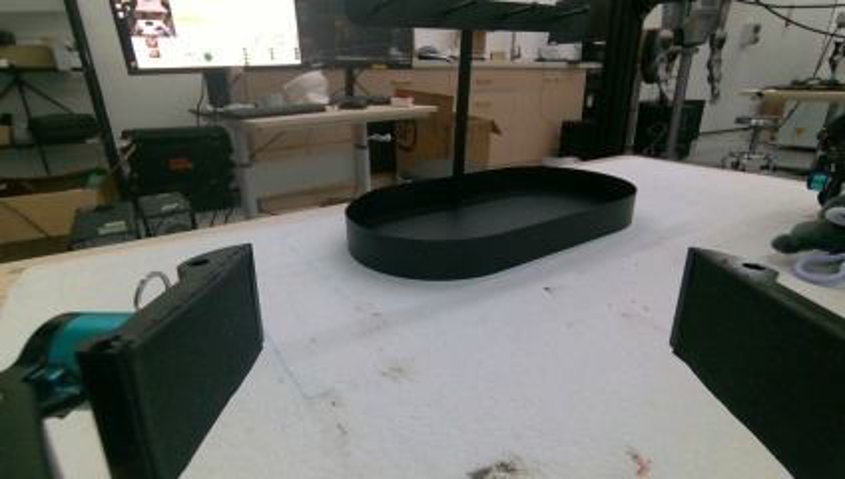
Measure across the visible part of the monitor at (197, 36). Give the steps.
True size ≈ 57.9 cm
Edges: (118, 36), (297, 36)
Apparent size = 297 − 118 = 179 px
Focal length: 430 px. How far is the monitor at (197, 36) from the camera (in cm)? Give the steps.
Depth = focal length × true size / apparent size = 430 × 57.9 / 179 = 139.1 cm
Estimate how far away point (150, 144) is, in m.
2.26
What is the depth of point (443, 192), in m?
0.45
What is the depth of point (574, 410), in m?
0.19
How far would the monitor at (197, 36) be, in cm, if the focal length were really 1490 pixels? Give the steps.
Depth = focal length × true size / apparent size = 1490 × 57.9 / 179 = 482.0 cm
